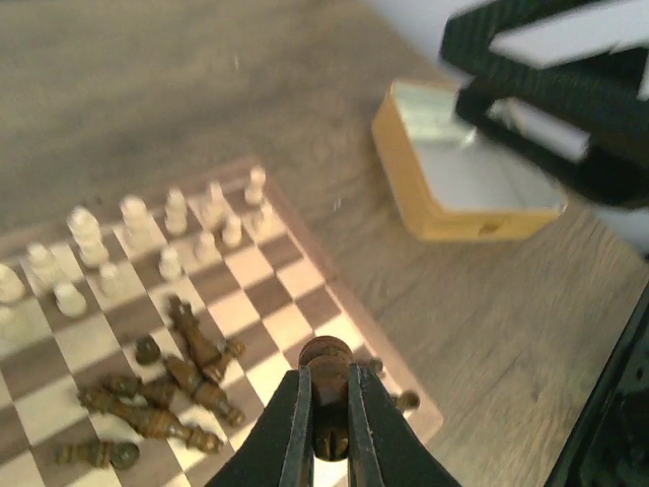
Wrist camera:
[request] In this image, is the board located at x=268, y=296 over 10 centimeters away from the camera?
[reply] yes
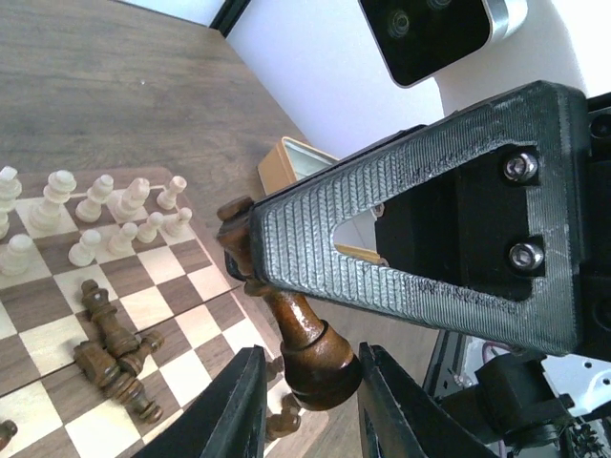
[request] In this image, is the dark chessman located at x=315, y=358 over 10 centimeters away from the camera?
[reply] no
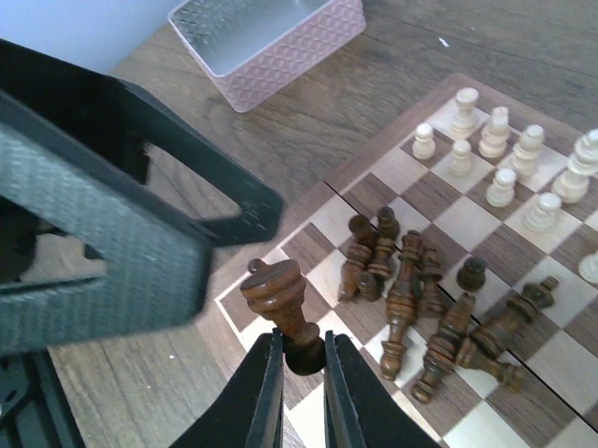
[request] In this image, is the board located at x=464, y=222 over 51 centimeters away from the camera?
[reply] no
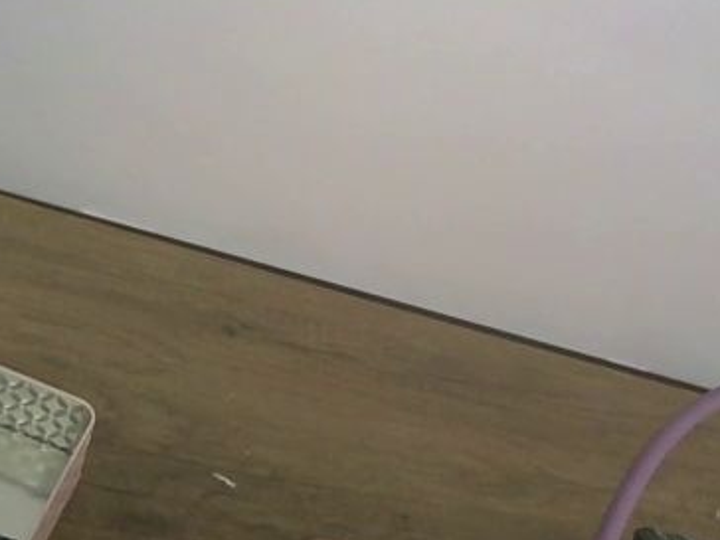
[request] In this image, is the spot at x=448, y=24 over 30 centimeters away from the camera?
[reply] yes
